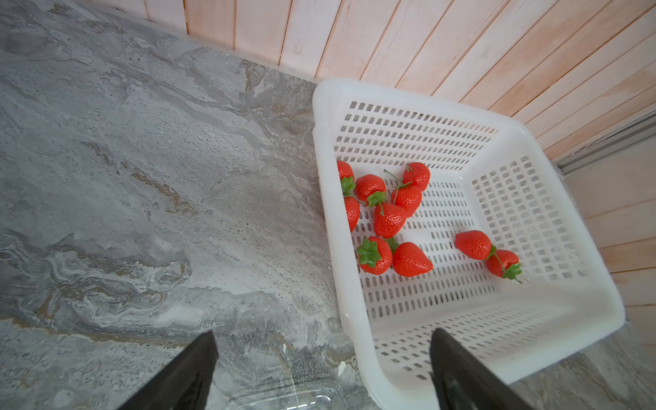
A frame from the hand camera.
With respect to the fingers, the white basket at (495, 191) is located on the right.
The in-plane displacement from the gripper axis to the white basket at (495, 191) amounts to 26.4 cm right and 4.6 cm down.
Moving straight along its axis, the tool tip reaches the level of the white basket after 26.1 cm.
